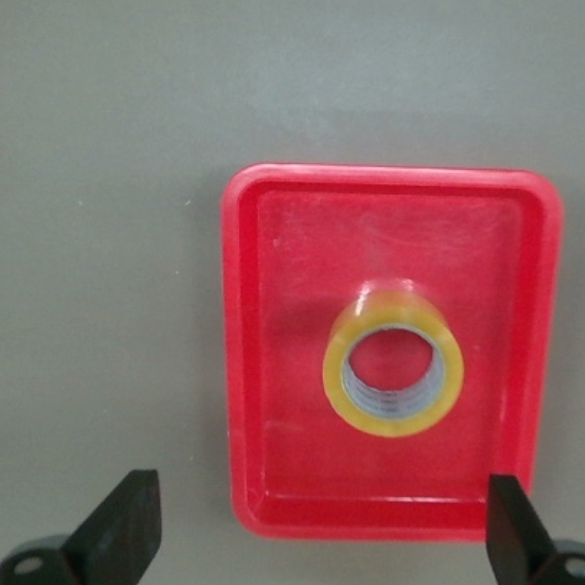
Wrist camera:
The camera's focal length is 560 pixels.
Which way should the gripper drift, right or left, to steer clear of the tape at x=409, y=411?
left
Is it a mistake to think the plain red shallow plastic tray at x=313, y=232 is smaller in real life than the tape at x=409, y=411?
yes
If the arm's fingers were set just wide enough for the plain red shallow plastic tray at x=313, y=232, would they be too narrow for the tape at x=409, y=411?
no
